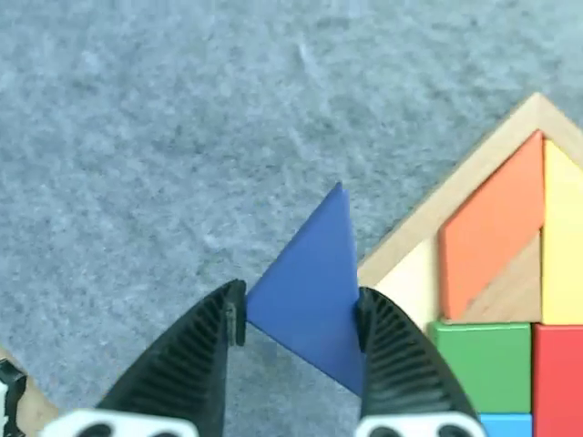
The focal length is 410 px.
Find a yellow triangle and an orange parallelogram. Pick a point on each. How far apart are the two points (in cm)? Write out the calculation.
Yellow triangle: pixel (565, 246), depth ~ 15.2 cm
Orange parallelogram: pixel (492, 218), depth ~ 15.4 cm
Gap across the image ~ 2.8 cm
Depth gap = 15.4 - 15.2 = 0.2 cm
Straight-line distance = sqrt(gap across the image**2 + depth gap**2) = sqrt(2.8**2 + 0.2**2) = 2.8 cm
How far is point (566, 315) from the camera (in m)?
0.154
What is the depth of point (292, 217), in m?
0.168
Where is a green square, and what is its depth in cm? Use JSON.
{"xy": [483, 350], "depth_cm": 15.8}
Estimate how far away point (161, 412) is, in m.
0.079
